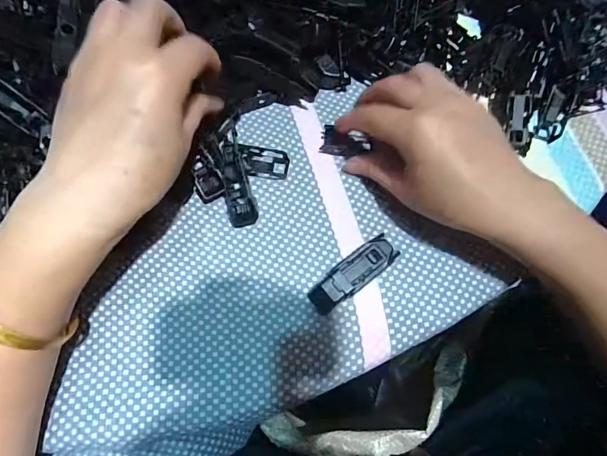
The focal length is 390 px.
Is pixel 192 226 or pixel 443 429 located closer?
pixel 192 226

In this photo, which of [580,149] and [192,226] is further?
[580,149]

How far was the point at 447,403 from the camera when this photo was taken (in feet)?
1.443

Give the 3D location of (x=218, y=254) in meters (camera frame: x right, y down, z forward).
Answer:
(-0.059, 0.018, 0.268)

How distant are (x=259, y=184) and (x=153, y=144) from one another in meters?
0.105

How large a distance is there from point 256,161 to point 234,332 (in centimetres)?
12.5

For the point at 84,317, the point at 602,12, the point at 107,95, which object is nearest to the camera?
the point at 107,95

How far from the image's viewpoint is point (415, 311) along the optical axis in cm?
26.0

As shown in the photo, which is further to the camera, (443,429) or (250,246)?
(443,429)

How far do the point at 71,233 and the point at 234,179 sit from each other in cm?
12.1

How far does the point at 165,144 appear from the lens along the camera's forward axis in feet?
0.644

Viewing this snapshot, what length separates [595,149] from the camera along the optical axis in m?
0.307

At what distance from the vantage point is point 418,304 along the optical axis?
26.1 centimetres

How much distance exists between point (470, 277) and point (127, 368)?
0.760 feet

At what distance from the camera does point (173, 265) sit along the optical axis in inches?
10.38

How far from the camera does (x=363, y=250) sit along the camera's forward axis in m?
0.260

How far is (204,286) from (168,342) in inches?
1.63

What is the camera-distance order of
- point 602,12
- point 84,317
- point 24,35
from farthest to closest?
point 602,12, point 24,35, point 84,317

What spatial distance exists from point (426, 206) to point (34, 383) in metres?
0.241

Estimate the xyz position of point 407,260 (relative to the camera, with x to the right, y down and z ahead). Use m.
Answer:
(0.073, 0.023, 0.270)

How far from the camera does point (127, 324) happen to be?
0.820 feet

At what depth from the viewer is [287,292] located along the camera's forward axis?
261 mm

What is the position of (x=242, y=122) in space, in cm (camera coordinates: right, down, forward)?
(-4.8, -8.2, 30.4)
